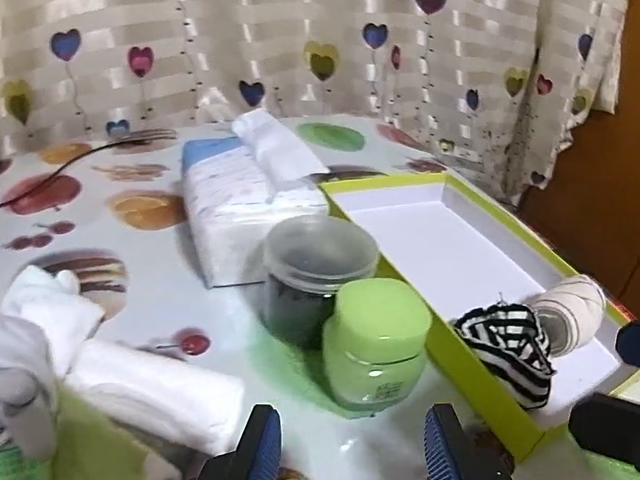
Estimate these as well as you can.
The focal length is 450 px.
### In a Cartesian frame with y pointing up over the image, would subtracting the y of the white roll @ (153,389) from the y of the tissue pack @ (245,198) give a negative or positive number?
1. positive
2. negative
1

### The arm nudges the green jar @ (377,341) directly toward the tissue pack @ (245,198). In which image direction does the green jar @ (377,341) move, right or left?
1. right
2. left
2

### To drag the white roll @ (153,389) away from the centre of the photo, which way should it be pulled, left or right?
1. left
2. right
1

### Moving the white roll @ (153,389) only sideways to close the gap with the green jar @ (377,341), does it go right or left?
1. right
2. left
1

